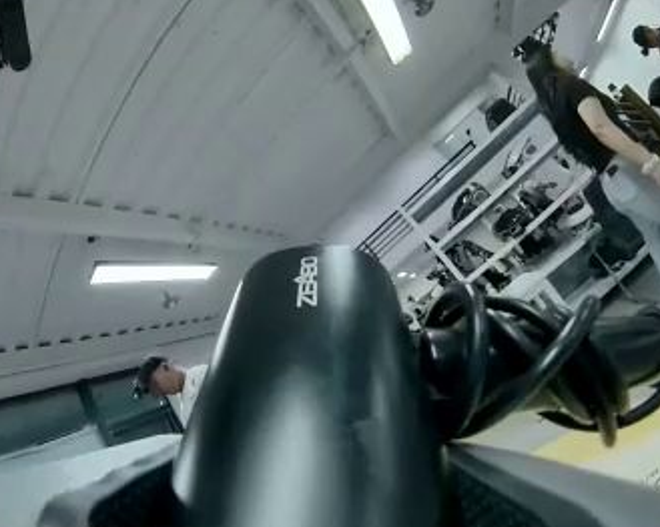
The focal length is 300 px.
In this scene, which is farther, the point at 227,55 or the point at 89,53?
the point at 227,55

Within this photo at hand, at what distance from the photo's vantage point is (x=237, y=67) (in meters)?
1.83

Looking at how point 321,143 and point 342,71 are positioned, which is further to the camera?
point 321,143

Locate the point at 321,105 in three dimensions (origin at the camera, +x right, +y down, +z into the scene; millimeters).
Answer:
(-60, -1449, 2637)

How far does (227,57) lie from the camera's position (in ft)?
5.67

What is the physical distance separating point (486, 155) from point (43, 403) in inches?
221.32

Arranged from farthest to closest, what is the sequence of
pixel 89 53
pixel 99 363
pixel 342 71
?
pixel 99 363 > pixel 342 71 > pixel 89 53

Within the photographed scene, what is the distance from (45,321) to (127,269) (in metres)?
1.35

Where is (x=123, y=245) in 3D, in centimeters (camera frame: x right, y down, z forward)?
(-182.1, -19.1, 235.3)

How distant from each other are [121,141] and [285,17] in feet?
4.43

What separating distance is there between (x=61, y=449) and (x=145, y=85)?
11.938ft

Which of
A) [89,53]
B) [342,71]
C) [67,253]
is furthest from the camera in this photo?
[342,71]

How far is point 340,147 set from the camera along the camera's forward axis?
3347mm

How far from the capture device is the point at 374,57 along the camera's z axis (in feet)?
8.13

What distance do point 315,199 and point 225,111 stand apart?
1.97m

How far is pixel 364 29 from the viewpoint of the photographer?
2.16 meters

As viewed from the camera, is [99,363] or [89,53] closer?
[89,53]

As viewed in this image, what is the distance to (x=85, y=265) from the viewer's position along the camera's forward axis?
217.4cm

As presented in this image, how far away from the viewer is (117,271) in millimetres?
1961

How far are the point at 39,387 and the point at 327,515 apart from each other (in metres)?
4.23

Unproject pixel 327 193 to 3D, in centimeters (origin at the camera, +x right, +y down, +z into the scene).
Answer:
(-2.2, -93.4, 399.9)

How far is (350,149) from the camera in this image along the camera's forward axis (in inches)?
137.78

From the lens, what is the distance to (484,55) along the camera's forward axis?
3.19 m
